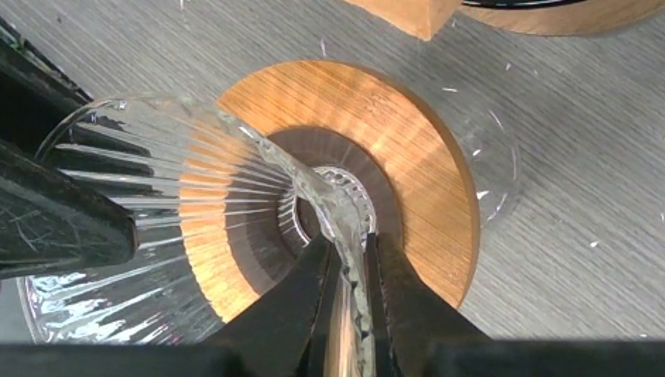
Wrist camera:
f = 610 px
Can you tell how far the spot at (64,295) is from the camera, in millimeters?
165 mm
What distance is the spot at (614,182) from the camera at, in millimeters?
279 mm
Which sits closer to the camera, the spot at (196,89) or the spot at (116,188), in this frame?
the spot at (116,188)
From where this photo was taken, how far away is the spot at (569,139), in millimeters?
284 mm
